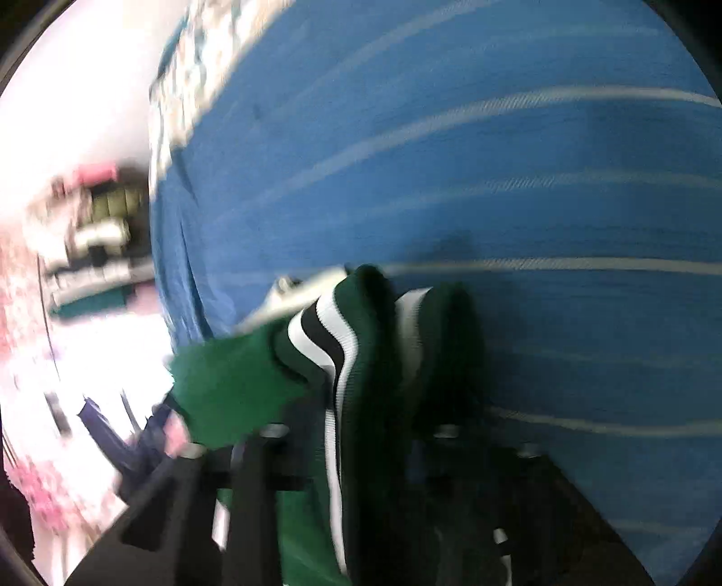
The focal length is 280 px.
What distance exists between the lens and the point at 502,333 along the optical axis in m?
0.142

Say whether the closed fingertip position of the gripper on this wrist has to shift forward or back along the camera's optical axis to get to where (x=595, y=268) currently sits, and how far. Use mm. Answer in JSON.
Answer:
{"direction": "back", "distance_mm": 30}

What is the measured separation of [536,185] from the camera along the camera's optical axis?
0.108 metres

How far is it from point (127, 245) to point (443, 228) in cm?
219.7

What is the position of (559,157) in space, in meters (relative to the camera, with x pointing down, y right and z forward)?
(-0.073, 0.098, 0.095)

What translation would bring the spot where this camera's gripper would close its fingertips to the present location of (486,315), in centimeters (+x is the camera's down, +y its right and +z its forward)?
(-3.1, 7.2, 1.8)

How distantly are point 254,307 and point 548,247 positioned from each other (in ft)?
1.022

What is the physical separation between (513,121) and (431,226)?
8.1cm

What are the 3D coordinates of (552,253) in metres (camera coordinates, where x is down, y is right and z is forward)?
(-0.027, 0.097, 0.113)

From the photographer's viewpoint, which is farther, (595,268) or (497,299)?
(497,299)

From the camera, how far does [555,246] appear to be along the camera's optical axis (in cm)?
11.0

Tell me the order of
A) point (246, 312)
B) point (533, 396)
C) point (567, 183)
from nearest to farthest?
point (567, 183) → point (533, 396) → point (246, 312)

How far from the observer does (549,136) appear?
94mm

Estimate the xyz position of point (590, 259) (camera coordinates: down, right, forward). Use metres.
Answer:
(-0.024, 0.114, 0.101)

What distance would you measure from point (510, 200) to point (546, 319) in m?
0.065

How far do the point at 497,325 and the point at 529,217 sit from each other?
63 mm

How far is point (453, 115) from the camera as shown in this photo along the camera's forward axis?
0.414ft

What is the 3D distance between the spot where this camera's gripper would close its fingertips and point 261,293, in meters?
0.222

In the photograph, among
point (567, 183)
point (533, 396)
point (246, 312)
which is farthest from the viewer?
point (246, 312)

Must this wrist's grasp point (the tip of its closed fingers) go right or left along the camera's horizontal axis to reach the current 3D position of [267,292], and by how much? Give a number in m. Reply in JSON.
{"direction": "left", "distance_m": 0.105}

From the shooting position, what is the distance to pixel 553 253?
11.3 centimetres

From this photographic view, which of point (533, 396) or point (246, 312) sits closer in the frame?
point (533, 396)

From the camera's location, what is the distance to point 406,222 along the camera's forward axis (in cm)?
16.6

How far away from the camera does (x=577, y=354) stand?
4.45 inches

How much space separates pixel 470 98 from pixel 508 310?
4.87 inches

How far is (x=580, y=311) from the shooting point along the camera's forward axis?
10.8cm

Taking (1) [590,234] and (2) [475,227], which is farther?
(2) [475,227]
